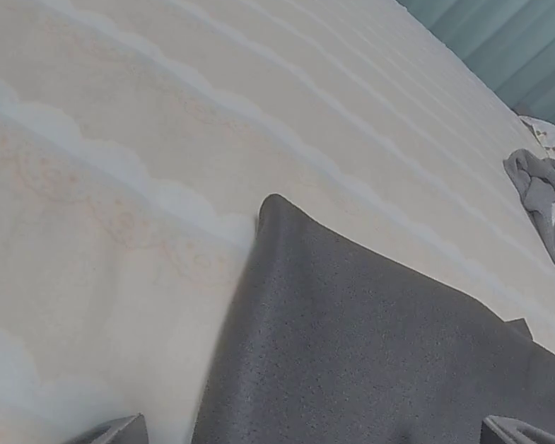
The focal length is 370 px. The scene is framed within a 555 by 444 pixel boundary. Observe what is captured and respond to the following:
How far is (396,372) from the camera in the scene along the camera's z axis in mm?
125

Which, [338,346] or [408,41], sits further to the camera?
[408,41]

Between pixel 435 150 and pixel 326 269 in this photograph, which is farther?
pixel 435 150

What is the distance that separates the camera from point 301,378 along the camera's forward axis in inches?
4.21

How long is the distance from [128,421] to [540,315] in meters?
0.33

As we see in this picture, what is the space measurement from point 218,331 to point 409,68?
482 millimetres

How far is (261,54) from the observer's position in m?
0.24

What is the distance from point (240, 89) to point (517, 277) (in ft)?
0.89

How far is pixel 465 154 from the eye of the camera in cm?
38.8

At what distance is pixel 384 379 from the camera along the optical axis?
12.1 centimetres

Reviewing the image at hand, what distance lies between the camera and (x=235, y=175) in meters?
0.16

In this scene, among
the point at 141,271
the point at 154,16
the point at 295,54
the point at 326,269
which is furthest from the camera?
the point at 295,54

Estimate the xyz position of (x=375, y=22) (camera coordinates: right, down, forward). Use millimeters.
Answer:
(152, -328, 548)

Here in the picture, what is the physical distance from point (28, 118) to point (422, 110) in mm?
374

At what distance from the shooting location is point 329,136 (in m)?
0.22

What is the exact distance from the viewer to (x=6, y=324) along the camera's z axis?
0.08m

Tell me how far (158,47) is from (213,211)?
0.345 ft

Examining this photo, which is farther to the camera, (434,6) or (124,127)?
(434,6)

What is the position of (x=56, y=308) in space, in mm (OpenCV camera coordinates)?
(-61, 22, 91)

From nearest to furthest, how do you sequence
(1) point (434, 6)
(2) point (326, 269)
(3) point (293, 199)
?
(2) point (326, 269), (3) point (293, 199), (1) point (434, 6)

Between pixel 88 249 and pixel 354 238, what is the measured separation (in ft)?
0.39

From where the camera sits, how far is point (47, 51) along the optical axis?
5.50 inches

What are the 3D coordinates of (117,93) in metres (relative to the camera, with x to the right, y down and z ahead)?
(-0.068, -0.055, 0.148)
